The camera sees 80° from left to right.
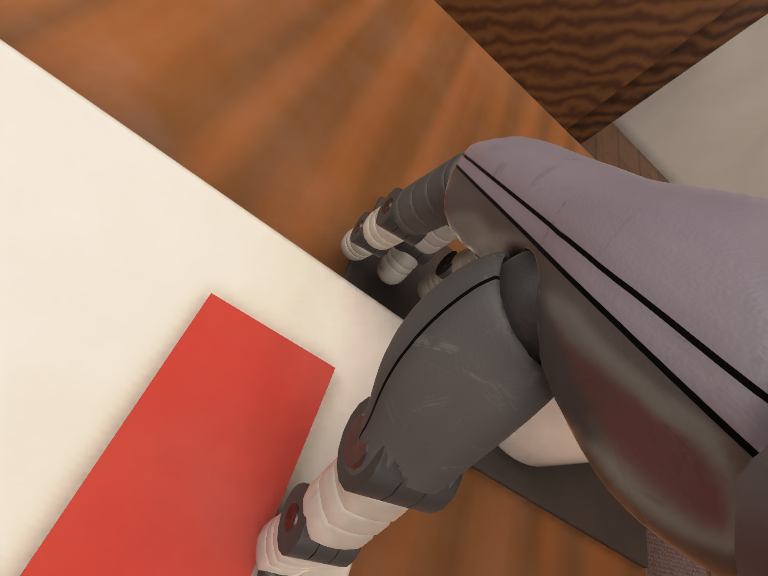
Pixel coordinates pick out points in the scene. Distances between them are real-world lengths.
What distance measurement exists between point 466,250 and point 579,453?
0.10 meters

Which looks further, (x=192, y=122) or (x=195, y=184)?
(x=192, y=122)

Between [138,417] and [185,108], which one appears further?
[185,108]

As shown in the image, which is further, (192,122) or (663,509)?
(192,122)

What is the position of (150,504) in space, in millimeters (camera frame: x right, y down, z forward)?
(-61, 56, 119)

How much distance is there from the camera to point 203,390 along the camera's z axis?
137 millimetres

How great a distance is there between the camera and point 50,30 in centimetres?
18.2

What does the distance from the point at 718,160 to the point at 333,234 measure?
87.66 inches

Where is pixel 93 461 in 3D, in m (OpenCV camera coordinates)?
(-0.076, 0.045, 0.120)

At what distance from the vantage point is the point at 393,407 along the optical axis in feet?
0.28

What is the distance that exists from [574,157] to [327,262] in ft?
0.46

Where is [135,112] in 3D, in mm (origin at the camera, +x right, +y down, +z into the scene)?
(-102, -72, 189)

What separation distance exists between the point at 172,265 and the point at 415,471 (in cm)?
10.7

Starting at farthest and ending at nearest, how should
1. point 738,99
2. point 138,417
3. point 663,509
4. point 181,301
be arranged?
point 738,99 > point 181,301 > point 138,417 > point 663,509

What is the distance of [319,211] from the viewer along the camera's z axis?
0.738 feet

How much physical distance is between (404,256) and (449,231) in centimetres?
2.6

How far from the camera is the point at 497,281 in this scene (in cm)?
7.8

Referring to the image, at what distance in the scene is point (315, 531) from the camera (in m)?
0.11

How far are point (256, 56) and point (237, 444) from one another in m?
0.20

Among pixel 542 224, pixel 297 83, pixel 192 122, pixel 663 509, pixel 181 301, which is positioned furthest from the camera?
pixel 297 83

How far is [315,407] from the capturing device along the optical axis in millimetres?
156

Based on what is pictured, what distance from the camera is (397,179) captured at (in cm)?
26.8

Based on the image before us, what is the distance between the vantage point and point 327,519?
0.339 ft
